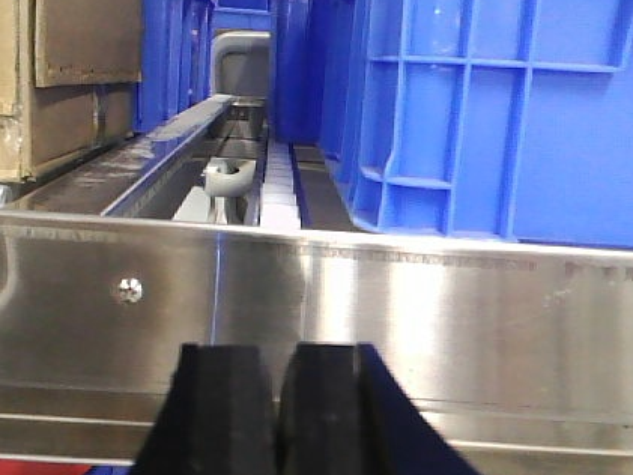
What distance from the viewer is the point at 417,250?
10.56 inches

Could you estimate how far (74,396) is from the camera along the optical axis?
28.0 centimetres

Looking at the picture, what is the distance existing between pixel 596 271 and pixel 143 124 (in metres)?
0.515

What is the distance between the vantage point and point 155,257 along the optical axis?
0.890ft

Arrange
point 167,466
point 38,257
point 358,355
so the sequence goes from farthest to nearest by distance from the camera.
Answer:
point 38,257, point 358,355, point 167,466

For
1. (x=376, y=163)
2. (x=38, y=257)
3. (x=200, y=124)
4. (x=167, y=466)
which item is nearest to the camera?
(x=167, y=466)

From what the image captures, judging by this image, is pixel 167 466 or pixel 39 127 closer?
pixel 167 466

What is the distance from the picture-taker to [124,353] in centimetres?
27.7

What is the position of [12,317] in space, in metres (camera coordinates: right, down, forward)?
(-0.111, 0.030, 0.271)

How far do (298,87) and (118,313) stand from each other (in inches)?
21.32

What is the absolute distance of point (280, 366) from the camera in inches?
11.32

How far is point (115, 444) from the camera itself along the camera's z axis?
0.287m

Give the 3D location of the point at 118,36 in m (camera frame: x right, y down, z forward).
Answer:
(-0.157, -0.159, 0.579)

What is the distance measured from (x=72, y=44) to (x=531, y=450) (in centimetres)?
34.2

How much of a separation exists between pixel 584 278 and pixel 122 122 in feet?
1.497

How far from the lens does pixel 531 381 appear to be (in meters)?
0.282

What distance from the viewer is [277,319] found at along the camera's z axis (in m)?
0.281

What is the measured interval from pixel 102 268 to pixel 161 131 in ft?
1.369

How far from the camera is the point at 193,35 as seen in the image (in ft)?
2.577

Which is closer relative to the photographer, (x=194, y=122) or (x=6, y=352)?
(x=6, y=352)

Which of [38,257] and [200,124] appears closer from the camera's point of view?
[38,257]

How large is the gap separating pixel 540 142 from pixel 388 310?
110 mm

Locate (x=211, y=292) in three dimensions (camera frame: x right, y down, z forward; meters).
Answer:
(-0.039, 0.020, 0.275)
